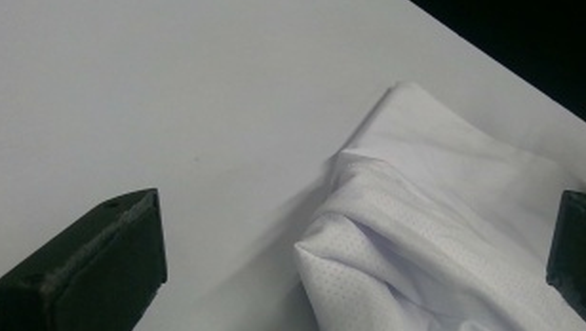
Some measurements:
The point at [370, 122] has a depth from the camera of 0.261m.
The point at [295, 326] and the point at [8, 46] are 0.178m apart.
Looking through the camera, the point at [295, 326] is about 0.151m away.
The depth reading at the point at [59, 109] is 0.182m.
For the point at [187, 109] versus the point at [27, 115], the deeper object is the point at [187, 109].
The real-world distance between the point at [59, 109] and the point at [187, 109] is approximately 0.055m.
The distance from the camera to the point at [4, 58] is 0.191m.
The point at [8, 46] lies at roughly 0.196m from the camera.
